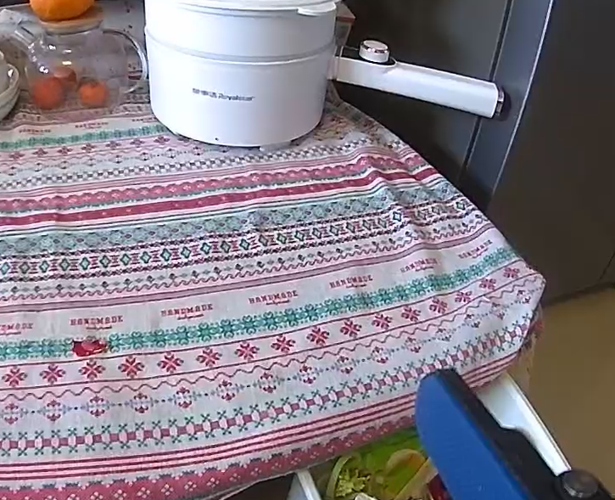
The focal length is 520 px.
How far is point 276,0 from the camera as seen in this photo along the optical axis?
1.520 feet

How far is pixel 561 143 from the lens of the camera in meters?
0.61

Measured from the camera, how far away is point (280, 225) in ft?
1.59

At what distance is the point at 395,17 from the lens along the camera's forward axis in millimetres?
782

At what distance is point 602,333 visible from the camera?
2.949 feet

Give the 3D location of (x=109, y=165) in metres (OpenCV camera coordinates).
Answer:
(-0.208, -0.089, 0.518)

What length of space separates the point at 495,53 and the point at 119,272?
49.9 centimetres

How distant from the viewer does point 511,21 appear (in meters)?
0.54

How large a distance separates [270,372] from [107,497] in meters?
0.14

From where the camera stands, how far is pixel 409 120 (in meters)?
0.80

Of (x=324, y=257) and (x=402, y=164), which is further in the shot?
(x=402, y=164)

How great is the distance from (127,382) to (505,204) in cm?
51.8

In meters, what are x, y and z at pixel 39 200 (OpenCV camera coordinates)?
(-0.260, -0.048, 0.460)

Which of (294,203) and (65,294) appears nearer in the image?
(65,294)

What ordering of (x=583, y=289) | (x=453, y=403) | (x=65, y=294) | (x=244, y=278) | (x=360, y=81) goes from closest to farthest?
(x=453, y=403) < (x=65, y=294) < (x=244, y=278) < (x=360, y=81) < (x=583, y=289)

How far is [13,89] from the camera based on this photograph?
54.9cm

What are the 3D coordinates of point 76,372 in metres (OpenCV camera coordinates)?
(-0.155, 0.086, 0.327)

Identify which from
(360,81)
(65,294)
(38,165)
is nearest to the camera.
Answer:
(65,294)

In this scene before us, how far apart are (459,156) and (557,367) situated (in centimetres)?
41.8

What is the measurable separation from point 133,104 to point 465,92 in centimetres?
40.9

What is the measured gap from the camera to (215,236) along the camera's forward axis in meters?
0.46

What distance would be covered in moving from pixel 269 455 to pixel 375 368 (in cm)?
10.4
